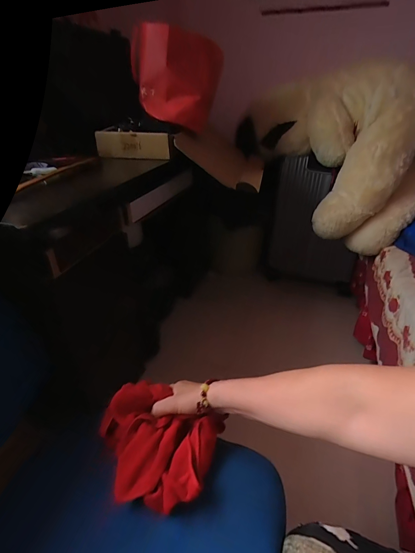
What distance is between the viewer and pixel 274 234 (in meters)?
1.55

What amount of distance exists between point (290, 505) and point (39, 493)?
1.834ft

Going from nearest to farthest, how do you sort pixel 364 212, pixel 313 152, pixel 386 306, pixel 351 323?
pixel 386 306
pixel 364 212
pixel 313 152
pixel 351 323

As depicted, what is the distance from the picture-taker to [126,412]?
1.566 feet

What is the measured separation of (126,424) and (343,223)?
1072 millimetres

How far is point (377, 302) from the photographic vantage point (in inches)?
44.73

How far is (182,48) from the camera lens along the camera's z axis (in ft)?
3.43

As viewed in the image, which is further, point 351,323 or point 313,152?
point 351,323

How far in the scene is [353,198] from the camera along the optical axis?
115.9 cm

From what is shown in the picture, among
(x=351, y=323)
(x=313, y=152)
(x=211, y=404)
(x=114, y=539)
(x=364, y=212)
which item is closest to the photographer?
(x=211, y=404)

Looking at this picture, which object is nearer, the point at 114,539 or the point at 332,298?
the point at 114,539

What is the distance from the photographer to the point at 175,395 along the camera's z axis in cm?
48.2

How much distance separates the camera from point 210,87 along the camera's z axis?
3.830 ft

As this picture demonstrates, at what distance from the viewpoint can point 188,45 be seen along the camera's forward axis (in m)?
1.02

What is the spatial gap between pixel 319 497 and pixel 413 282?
27.00 inches

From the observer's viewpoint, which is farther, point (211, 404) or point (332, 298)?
point (332, 298)

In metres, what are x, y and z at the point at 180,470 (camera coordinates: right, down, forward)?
(-0.037, 0.270, 0.424)

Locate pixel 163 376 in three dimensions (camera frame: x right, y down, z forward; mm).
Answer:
(-190, 431, 1315)

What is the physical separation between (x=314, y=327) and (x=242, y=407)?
1309 mm

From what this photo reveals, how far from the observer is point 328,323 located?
1.60 metres

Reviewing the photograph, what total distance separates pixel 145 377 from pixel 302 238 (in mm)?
990

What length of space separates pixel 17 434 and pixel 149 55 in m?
1.16

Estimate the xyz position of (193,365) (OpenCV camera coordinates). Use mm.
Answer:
(-72, 442, 1517)
